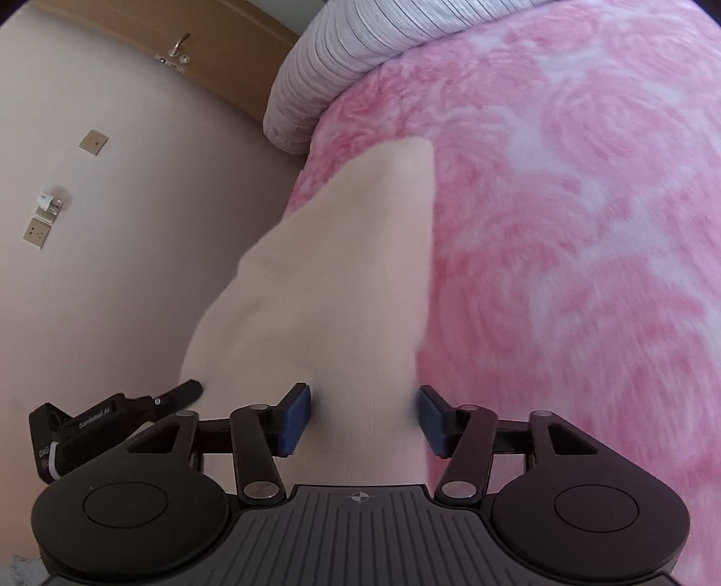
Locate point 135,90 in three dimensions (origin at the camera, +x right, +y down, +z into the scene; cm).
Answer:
(-87.7, -87.8, 91.3)

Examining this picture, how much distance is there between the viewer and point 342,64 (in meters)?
0.369

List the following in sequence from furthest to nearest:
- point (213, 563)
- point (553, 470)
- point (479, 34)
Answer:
1. point (479, 34)
2. point (553, 470)
3. point (213, 563)

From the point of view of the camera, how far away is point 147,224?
1.058m

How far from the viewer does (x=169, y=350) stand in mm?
1135

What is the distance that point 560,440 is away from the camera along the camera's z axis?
0.241 feet

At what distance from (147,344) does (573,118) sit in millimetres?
1308

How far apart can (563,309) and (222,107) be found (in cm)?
153.6

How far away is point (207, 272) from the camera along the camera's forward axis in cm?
125.9

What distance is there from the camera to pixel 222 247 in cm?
129.8

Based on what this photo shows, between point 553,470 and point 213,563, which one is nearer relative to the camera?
point 213,563

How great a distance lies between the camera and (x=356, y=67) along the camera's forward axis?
1.224ft

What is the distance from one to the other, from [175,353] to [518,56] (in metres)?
1.313

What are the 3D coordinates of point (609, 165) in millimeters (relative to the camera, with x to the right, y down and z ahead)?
(153, -88, 147)

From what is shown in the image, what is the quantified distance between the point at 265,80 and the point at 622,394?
1691 millimetres

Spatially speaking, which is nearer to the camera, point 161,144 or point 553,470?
point 553,470

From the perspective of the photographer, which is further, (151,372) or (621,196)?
(151,372)

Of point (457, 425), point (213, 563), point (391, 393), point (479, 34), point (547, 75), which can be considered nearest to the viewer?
point (213, 563)

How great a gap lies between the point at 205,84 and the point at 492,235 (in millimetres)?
1417

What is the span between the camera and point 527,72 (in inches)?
8.31

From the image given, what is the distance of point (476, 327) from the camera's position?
17.9cm

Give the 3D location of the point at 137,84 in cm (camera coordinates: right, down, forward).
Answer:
(-87.7, -90.8, 91.2)

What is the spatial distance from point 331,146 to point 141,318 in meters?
1.043
